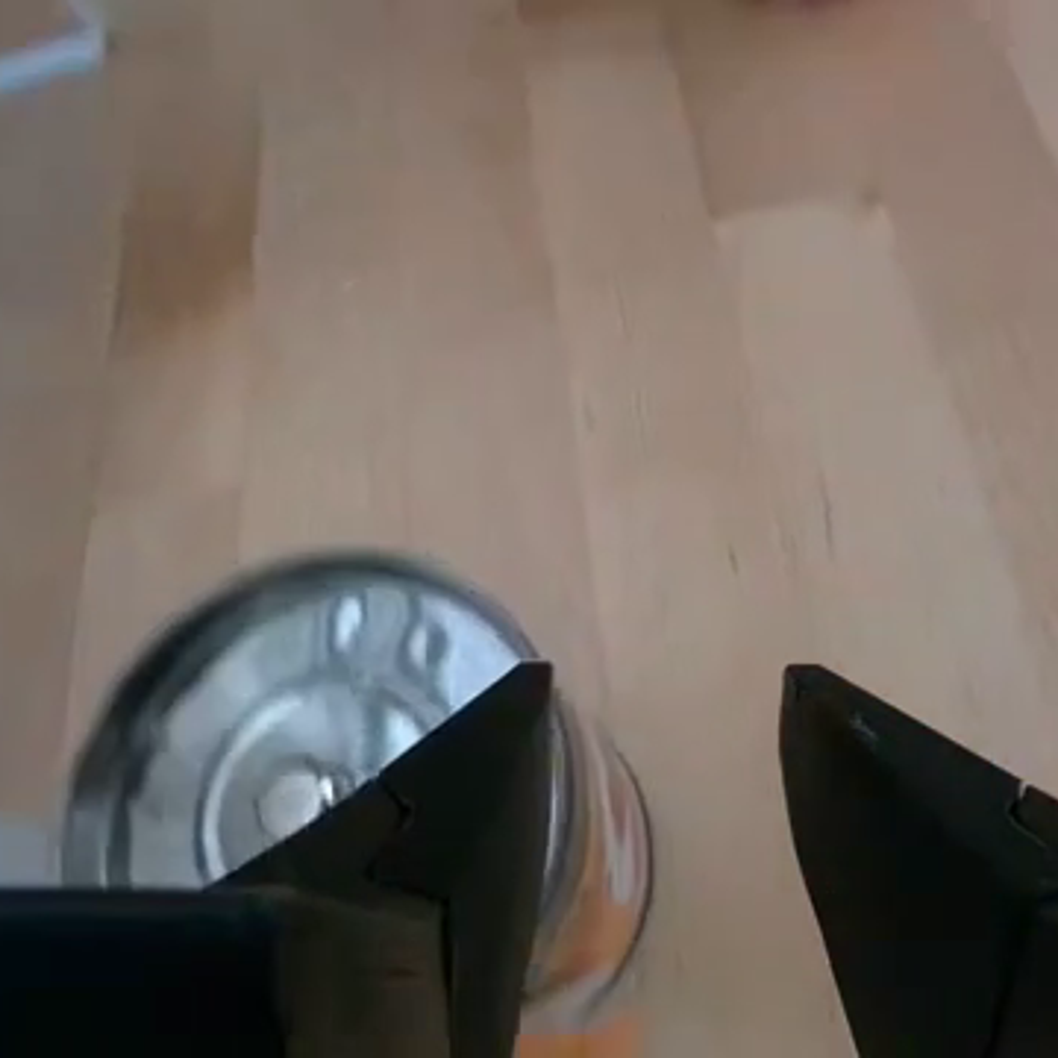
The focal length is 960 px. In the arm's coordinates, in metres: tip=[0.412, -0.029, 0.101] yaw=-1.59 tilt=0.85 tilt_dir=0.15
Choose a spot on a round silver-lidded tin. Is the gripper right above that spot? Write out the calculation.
Round silver-lidded tin: at (327, 659)
Spot straight below the gripper: (718, 861)
Error right in the image ≈ -0.051 m
Error up in the image ≈ 0.016 m
Image right, in the arm's axes = (cos(yaw), sin(yaw)) = (cos(-1.59), sin(-1.59)) = (-0.019, -1.000)
Image up, in the arm's axes = (-sin(yaw), cos(yaw)) = (1.000, -0.019)
Move = error right · image right + error up · image up = -0.051 · (-0.019, -1.000) + 0.016 · (1.000, -0.019) = (0.017, 0.051) m
New position = tip + move = (0.412, -0.029) + (0.017, 0.051) = (0.429, 0.022) m
Distance to move = √(0.017² + 0.051²) = 0.054 m
Lined up (within 0.02 m)? 0.054 ≥ 0.02, so no
